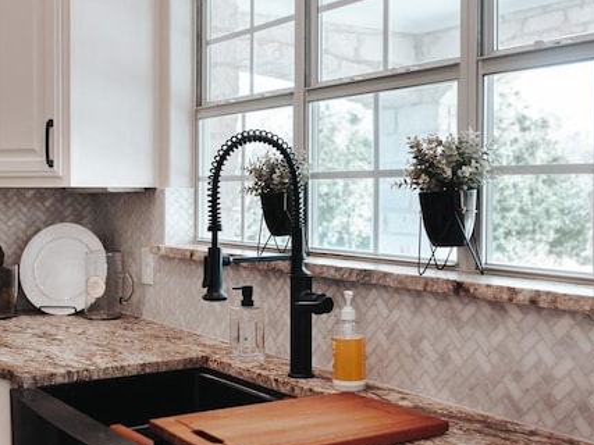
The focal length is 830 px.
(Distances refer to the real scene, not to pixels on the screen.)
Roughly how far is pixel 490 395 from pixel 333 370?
1.28 ft

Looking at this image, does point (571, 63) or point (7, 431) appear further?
point (7, 431)

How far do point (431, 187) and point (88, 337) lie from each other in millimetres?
1274

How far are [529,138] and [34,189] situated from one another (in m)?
2.00

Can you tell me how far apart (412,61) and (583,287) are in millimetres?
706

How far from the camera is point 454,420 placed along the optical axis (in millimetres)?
1689

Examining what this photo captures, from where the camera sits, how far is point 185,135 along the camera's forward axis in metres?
2.84

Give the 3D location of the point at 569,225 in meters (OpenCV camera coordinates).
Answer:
(0.54, 0.01, 1.70)

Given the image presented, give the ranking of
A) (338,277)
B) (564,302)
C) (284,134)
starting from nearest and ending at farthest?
(564,302)
(338,277)
(284,134)

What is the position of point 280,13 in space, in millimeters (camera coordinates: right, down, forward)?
(-50, -626, 2475)

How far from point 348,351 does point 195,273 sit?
0.91 m

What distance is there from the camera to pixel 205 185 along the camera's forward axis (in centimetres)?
285

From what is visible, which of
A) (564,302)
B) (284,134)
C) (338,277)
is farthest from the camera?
(284,134)

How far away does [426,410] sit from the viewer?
1.75 m

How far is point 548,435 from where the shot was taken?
1593 mm

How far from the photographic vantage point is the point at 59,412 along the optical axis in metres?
1.87

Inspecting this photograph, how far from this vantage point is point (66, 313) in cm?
294

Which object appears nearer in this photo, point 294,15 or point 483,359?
point 483,359

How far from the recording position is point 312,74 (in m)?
2.33

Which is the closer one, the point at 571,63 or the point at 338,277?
the point at 571,63

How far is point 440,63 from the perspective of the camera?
1930 mm

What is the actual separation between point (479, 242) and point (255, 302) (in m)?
0.78

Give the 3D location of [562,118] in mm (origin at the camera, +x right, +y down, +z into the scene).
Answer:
(536, -210, 1716)
